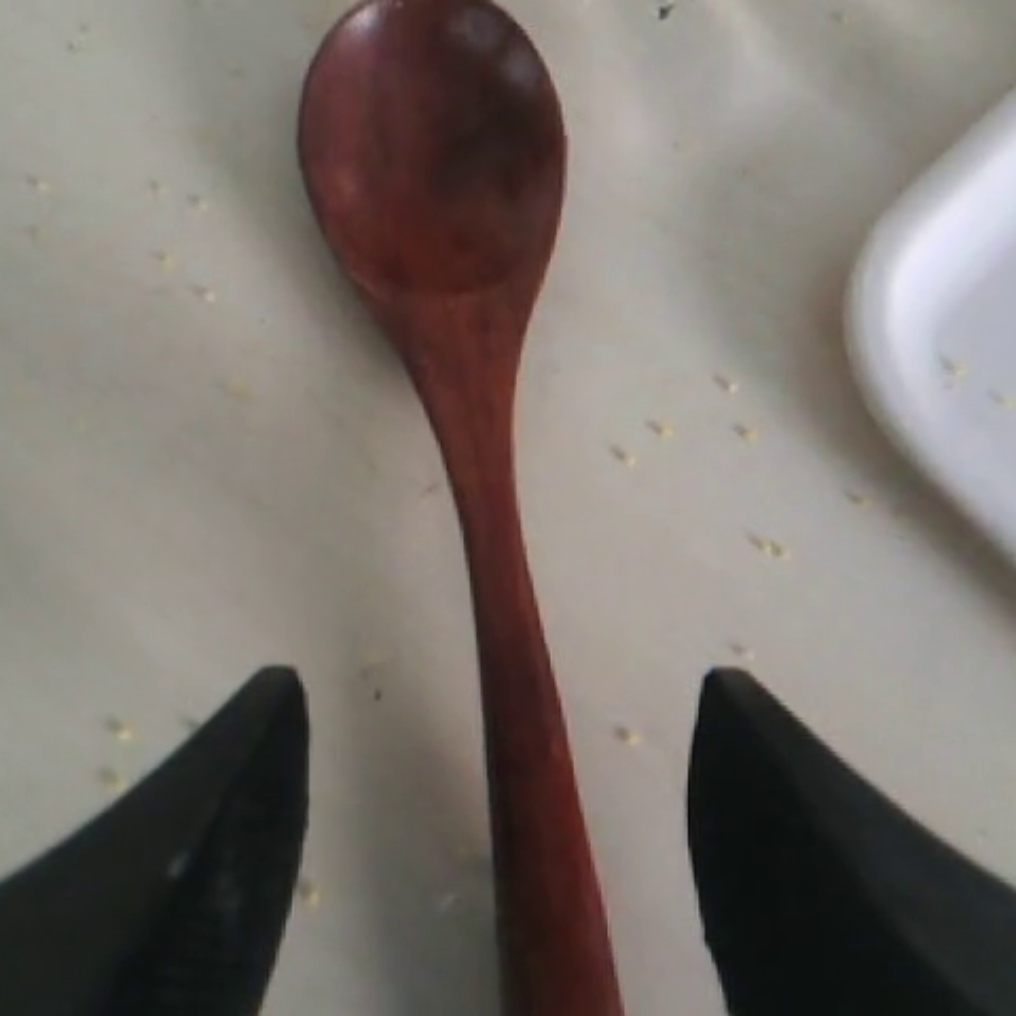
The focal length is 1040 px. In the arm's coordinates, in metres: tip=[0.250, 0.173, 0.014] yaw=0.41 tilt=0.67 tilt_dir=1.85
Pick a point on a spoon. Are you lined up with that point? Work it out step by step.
Spoon: pixel (434, 157)
Going straight down, the gripper lands at: (484, 750)
Gap right in the image ≈ -0.011 m
Gap up in the image ≈ 0.089 m
Image right, in the arm's axes = (cos(yaw), sin(yaw)) = (cos(0.41), sin(0.41)) = (0.917, 0.399)
Image up, in the arm's axes = (-sin(yaw), cos(yaw)) = (-0.399, 0.917)
Move = gap right * image right + gap up * image up = -0.011 * (0.917, 0.399) + 0.089 * (-0.399, 0.917) = (-0.046, 0.077) m
New position = tip + move = (0.250, 0.173) + (-0.046, 0.077) = (0.204, 0.250) m
Distance to move = sqrt((-0.046)^2 + 0.077^2) = 0.090 m
Lined up (within 0.02 m)? 0.090 >= 0.02, so no
